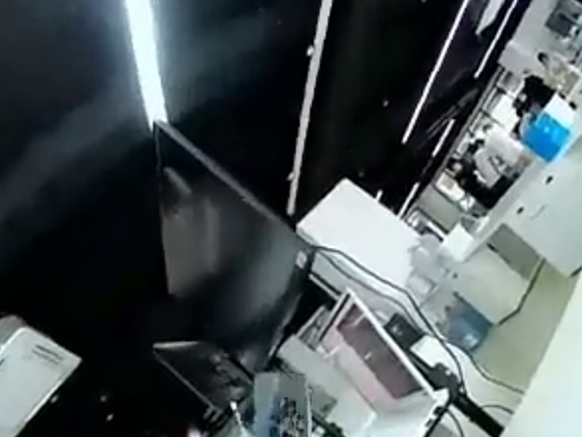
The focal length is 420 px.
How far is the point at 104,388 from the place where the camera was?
3.52 meters

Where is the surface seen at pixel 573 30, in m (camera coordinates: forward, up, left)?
(3.752, 2.401, -3.213)

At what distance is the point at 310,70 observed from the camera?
3226mm

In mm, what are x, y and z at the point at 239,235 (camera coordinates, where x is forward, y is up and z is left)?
(679, -27, 84)

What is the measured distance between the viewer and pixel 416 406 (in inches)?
26.89

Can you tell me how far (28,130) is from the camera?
1852 millimetres

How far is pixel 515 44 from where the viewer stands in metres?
4.54

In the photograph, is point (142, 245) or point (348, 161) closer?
point (142, 245)

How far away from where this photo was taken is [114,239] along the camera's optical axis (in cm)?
279.4

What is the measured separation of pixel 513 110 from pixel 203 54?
4.19 m

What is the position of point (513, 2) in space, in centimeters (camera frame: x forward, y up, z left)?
(449.1, 303.7, -285.8)

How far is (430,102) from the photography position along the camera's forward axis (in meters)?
4.94

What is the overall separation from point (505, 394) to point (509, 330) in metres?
1.27

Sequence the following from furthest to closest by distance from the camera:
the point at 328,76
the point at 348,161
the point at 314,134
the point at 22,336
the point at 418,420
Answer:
the point at 348,161 → the point at 314,134 → the point at 328,76 → the point at 22,336 → the point at 418,420

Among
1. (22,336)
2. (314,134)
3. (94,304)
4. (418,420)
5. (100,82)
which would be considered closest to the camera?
(418,420)

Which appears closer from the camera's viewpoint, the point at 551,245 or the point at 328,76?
the point at 551,245

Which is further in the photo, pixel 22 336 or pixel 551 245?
pixel 551 245

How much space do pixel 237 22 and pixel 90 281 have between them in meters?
2.06

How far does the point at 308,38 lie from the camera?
9.888 feet

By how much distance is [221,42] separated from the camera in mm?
2512

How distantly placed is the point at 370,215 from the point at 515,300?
1.89 meters

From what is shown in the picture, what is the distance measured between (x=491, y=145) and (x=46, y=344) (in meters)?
4.23

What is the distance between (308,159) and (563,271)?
2.49 m
